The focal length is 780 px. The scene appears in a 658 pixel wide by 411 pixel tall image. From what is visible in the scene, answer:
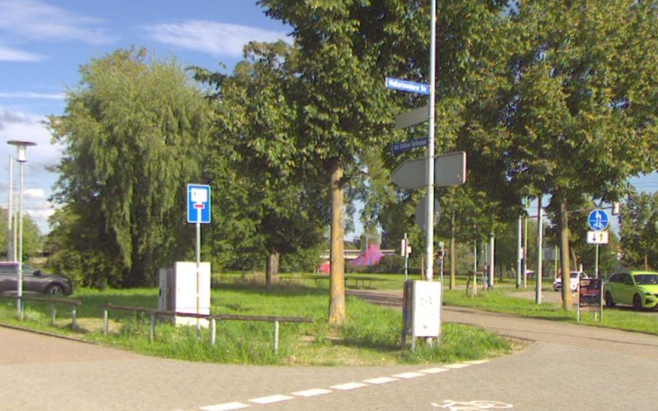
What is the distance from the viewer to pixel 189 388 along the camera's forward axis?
355 inches

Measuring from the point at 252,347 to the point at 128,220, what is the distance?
977 inches

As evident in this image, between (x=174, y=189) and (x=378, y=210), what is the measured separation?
57.2 feet

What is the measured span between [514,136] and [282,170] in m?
10.0

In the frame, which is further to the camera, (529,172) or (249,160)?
(529,172)

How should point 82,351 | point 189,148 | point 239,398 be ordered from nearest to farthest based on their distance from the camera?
point 239,398 → point 82,351 → point 189,148

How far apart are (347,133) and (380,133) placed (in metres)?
0.64

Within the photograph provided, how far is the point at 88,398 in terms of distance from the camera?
8.29 metres

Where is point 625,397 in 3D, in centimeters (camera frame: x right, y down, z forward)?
(349, 218, 919)

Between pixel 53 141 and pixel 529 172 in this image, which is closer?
pixel 529 172

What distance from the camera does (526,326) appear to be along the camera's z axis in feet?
64.0

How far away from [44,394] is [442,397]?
14.7 feet

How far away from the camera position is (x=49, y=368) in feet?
35.8

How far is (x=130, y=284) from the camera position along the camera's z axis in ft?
129

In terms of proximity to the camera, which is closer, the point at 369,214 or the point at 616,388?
the point at 616,388

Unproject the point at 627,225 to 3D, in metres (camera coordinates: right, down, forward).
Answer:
(28.15, 1.95, 74.93)

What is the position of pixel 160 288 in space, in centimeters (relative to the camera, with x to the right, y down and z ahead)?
(-421, 200, 1928)

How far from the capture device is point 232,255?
32894 mm

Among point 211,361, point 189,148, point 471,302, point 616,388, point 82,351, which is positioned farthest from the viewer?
point 189,148

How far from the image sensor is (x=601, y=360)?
501 inches

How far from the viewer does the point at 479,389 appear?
31.1ft

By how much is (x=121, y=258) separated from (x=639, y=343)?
2765 centimetres

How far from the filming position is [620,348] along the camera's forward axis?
48.7ft
